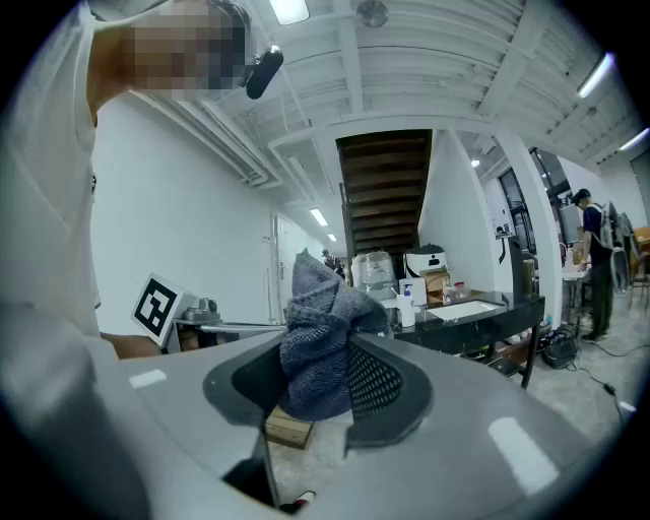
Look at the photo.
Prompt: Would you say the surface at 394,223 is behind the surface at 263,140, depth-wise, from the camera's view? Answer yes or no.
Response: Yes

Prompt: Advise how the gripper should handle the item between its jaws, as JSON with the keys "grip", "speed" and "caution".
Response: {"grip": "close firmly on the bunched fabric, since it is soft and won't be crushed", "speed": "moderate", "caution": "keep loose ends from snagging on nearby objects"}

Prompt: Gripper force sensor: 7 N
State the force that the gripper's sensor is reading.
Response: 7 N

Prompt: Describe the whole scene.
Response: A gripper holds a bunched blue-grey cloth in a white-walled indoor space with exposed pipes and beams on the ceiling. Behind it are a dark table with assorted items and the underside of a brown staircase. A person in a white top is close by on the left, and another person stands in the background on the right.

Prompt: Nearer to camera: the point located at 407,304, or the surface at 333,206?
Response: The point located at 407,304

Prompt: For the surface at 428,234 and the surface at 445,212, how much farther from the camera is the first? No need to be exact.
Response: 0.6m

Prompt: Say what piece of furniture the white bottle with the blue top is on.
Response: The dark table

